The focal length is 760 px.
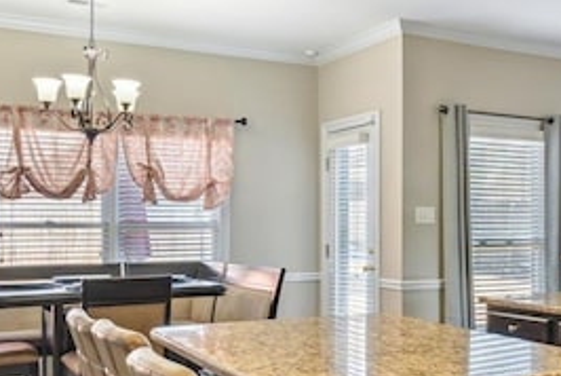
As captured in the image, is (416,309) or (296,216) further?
(296,216)

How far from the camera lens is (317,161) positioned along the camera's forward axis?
642cm

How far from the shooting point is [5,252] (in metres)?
5.61

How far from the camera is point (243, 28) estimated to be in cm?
567

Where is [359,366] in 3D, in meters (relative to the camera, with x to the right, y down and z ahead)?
(0.20, 0.45, 1.89)

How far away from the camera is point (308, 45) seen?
6.08m

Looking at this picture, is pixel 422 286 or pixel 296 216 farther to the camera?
pixel 296 216

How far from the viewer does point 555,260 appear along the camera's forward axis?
555 centimetres

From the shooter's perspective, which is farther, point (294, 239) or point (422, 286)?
point (294, 239)

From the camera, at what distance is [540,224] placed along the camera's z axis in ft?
18.6

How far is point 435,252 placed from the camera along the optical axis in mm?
5351

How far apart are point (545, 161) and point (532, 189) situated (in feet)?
0.78

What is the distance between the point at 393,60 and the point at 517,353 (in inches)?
143

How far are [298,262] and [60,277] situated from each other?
1837 millimetres

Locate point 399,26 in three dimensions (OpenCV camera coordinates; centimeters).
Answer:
(83, -111, 525)

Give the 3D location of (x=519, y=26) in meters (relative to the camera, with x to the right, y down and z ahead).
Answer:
(1.70, -1.15, 5.29)

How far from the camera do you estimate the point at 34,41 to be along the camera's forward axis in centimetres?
572

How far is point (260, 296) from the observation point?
184 inches

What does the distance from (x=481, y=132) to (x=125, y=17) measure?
2.62 meters

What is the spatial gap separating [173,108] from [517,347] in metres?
4.29

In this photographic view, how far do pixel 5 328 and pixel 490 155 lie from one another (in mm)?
3493
